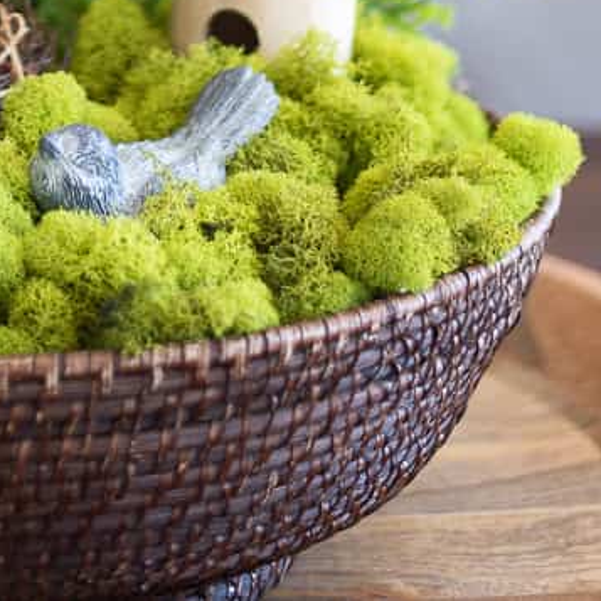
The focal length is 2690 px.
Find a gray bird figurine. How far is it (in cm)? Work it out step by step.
Position in the image: (152, 162)
Edge pixels: (34, 196), (278, 103)
Size in pixels = sqrt((278 - 34)**2 + (196 - 103)**2) = 261 px
True size ~ 7.7 cm
Distance from the camera = focal length * true size / size in pixels = 2690 * 7.7 / 261 = 79.4 cm
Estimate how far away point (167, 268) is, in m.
0.732
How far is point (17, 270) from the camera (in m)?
0.740
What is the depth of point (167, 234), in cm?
75.7
